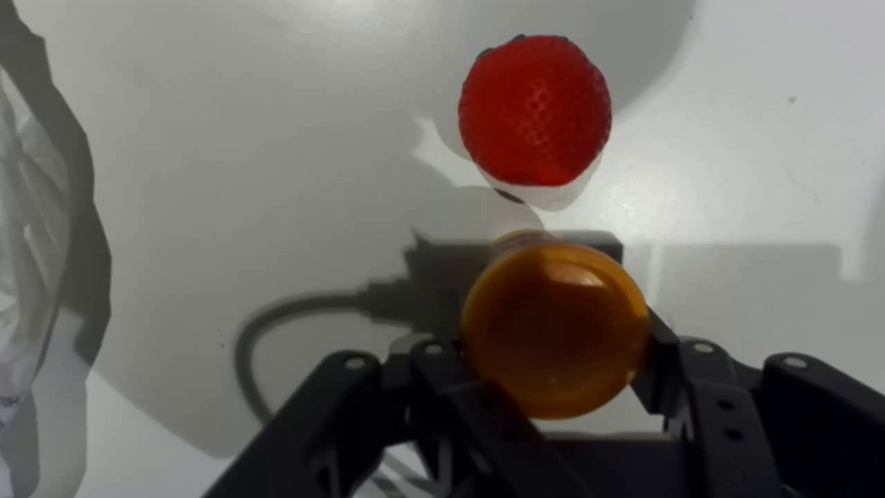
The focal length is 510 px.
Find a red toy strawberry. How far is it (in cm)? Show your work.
Position in the image: (536, 111)
Edges: (464, 81), (603, 148)
Span in pixels = sqrt((603 - 464)^2 + (148 - 81)^2) = 154 px
True span: about 4.4 cm
Distance from the camera = focal length * true span / span in pixels = 510 * 4.4 / 154 = 14.6 cm
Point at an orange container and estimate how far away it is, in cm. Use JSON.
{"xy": [553, 325], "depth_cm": 14.5}
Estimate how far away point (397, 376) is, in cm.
12.1
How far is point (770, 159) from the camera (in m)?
0.178
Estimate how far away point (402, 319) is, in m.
0.198
